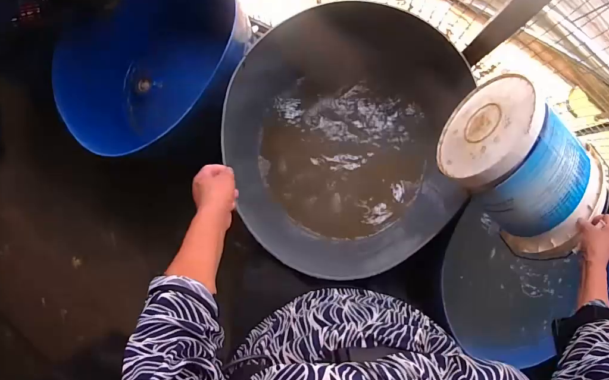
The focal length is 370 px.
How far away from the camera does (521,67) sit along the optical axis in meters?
1.676

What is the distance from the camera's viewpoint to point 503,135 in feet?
1.643

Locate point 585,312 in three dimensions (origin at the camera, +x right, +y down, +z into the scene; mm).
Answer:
(380, 166, 365)

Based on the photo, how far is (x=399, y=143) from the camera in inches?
42.65

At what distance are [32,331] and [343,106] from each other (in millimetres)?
1617

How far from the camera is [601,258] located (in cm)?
40.7

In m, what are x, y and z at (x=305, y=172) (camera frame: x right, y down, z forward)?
(0.002, -0.053, 1.099)

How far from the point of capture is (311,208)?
111.0 cm

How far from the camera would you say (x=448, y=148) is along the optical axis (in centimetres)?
62.2

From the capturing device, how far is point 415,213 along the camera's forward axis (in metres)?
1.050

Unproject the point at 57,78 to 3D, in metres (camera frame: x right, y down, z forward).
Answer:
(-0.704, -0.319, 0.825)

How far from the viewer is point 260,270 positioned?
722 mm

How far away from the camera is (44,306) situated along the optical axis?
1.186 metres

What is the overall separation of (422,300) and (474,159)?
34.3 centimetres

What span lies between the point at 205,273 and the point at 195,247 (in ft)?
0.115
